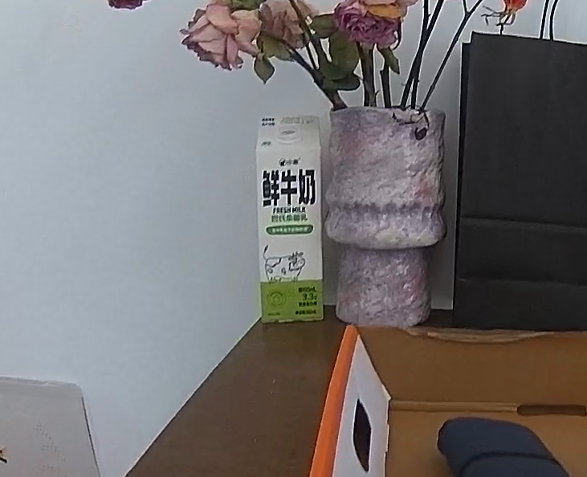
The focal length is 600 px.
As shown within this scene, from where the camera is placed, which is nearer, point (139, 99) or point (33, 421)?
point (139, 99)

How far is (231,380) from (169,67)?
451 millimetres

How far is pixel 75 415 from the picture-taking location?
0.930 metres

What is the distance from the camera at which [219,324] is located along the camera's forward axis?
2.719 ft

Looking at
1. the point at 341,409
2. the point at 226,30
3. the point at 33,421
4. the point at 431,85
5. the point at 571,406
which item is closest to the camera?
the point at 341,409

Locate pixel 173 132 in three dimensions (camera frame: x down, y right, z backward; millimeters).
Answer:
(-146, -165, -796)

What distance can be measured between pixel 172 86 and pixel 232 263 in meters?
0.256

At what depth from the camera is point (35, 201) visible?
2.864 feet

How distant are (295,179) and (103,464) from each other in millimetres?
611

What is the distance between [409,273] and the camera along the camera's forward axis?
0.648m

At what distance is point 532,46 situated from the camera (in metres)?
0.576

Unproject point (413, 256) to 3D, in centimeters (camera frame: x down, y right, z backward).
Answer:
(1.9, 12.9, -64.4)

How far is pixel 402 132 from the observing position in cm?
60.1

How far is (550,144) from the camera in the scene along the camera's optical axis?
0.579 m

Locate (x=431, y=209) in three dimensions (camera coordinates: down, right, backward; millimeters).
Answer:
(-33, 145, -626)

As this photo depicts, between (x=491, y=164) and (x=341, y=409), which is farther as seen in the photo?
(x=491, y=164)

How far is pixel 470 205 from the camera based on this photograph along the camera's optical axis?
0.605 meters

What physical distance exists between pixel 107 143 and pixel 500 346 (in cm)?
61.8

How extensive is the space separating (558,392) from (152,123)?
616mm

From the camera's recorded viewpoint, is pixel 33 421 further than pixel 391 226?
Yes

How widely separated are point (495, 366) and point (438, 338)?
5.1cm

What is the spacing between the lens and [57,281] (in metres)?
0.888

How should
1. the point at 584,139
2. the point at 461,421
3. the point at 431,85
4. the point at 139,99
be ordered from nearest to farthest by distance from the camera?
the point at 461,421 < the point at 584,139 < the point at 431,85 < the point at 139,99
